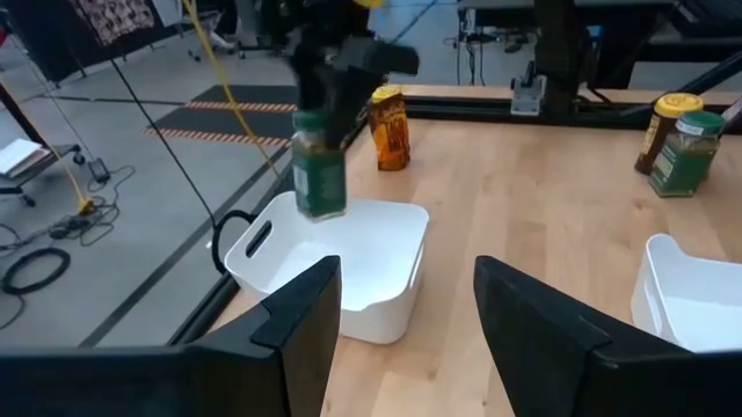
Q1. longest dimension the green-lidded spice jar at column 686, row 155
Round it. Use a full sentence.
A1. Lengthwise, the green-lidded spice jar at column 686, row 155 comes in at around 11 cm.

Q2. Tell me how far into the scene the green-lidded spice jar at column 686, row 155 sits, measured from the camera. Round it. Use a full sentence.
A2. Seen from the camera, the green-lidded spice jar at column 686, row 155 lies at a depth of 46 cm.

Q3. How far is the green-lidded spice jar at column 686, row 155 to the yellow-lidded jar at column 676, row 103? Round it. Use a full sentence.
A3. The straight-line distance between the green-lidded spice jar at column 686, row 155 and the yellow-lidded jar at column 676, row 103 is 7 cm.

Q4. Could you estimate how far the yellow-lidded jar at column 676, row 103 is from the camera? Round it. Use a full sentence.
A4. The camera is separated from the yellow-lidded jar at column 676, row 103 by 48 cm.

